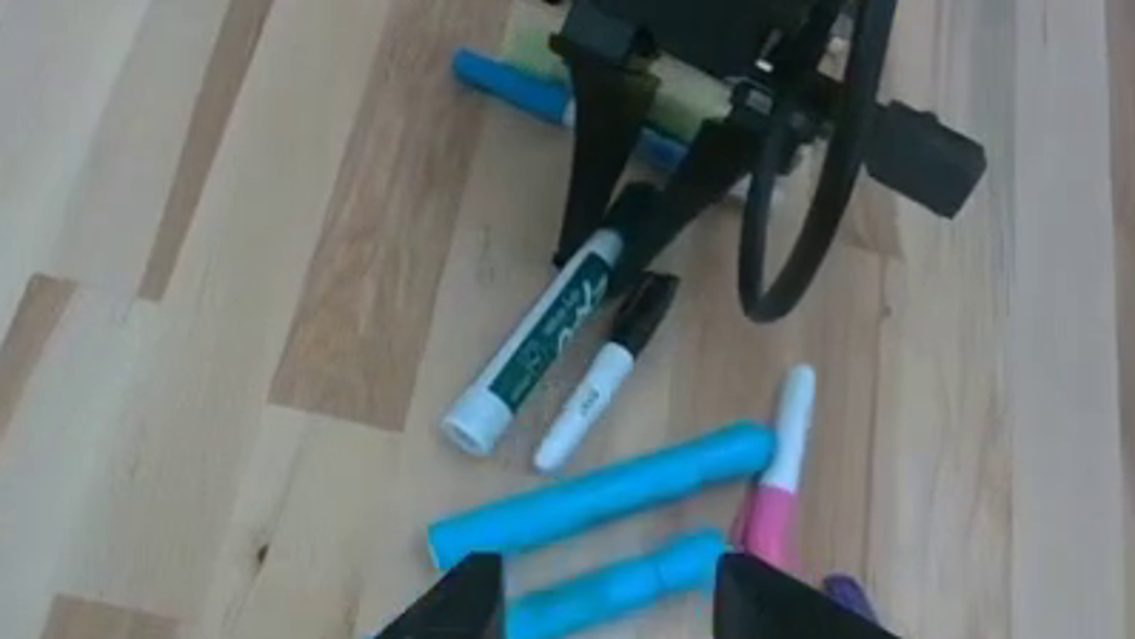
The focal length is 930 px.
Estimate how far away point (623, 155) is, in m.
0.31
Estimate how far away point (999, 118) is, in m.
0.39
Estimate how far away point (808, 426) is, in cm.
32.9
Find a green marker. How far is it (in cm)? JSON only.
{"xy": [483, 409], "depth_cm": 30.1}
